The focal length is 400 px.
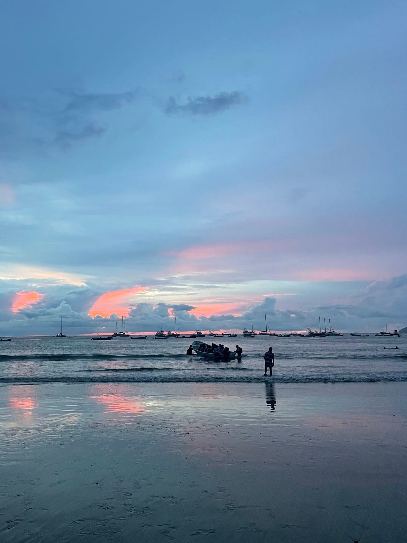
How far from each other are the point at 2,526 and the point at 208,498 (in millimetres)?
3385

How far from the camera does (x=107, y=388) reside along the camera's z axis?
24.8 metres

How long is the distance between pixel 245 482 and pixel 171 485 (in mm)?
1444

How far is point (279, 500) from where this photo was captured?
6.89 metres

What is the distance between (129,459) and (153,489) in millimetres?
2108

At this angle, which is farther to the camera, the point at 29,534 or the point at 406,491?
the point at 406,491

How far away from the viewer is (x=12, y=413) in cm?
1552

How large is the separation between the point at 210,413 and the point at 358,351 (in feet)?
223

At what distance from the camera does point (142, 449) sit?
33.2 feet

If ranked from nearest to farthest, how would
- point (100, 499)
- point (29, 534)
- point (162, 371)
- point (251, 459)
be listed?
1. point (29, 534)
2. point (100, 499)
3. point (251, 459)
4. point (162, 371)

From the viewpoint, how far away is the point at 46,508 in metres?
6.62

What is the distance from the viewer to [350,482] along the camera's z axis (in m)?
7.80

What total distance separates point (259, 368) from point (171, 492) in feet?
112

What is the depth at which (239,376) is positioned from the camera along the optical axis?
106 ft

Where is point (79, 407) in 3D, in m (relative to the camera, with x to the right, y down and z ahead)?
(-5.45, 6.06, 17.09)

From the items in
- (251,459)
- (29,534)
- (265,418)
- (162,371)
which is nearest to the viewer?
(29,534)

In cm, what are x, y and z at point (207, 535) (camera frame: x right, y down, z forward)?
(6, 388, 568)

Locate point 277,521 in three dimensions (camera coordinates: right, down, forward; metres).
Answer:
(1.16, 3.92, 6.12)

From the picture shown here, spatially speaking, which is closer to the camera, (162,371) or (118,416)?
(118,416)

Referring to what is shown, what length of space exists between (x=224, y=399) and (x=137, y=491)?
40.8ft

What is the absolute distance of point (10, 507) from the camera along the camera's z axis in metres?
6.66

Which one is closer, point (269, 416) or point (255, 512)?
point (255, 512)

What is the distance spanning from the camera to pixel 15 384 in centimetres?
2721
